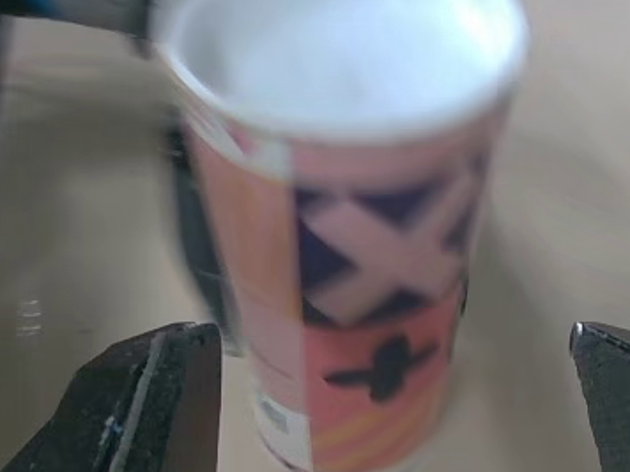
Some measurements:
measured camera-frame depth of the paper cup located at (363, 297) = 5.7 inches
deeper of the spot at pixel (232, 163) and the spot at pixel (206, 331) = The spot at pixel (232, 163)
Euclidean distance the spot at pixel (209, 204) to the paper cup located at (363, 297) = 1.5 inches
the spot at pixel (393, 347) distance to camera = 6.3 inches
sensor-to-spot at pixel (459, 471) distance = 8.6 inches
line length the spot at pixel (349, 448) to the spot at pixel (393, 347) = 1.9 inches
